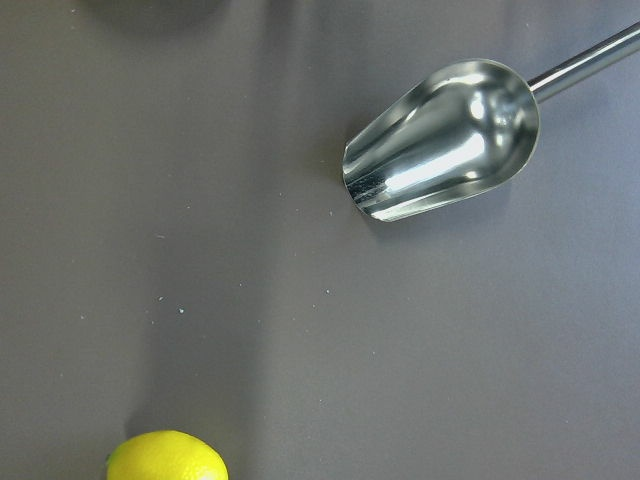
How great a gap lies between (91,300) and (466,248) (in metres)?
0.306

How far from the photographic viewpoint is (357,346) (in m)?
0.373

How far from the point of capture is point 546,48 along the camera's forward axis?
0.382m

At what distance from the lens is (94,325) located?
1.221 feet

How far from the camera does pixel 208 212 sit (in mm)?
376

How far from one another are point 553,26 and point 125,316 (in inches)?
16.69

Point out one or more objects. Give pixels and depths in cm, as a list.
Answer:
- metal scoop (445, 141): 35.7 cm

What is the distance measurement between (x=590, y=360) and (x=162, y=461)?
0.338 metres

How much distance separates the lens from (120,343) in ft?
1.221

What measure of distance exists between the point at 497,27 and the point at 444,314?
0.790 ft

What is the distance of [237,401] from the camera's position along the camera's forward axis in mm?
371

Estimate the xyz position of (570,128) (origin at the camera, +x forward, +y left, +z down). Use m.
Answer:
(0.380, -0.205, -0.091)

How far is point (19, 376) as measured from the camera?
370 millimetres

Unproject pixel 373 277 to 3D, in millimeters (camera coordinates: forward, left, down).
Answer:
(375, -42, 32)

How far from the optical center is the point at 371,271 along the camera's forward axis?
376mm
